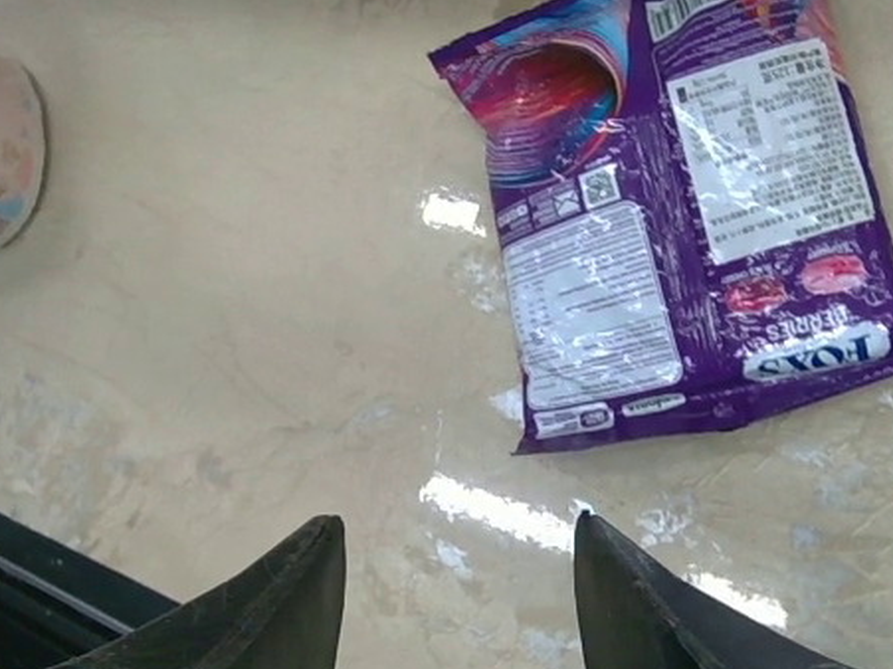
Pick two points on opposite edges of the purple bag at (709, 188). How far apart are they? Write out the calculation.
Real size ≈ 12.0 cm
Opposite edges: (503, 252), (863, 141)
Size in the image = √((863 − 503)² + (252 − 141)²) = 377 px
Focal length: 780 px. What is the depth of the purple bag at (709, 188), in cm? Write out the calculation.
Depth = focal length × real size ÷ size in the image = 780 × 12.0 ÷ 377 = 24.8 cm
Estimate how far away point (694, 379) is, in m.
0.257
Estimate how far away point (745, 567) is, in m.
0.271
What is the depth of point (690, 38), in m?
0.247
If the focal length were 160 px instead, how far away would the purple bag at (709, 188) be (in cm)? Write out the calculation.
Depth = focal length × real size ÷ size in the image = 160 × 12.0 ÷ 377 = 5.1 cm
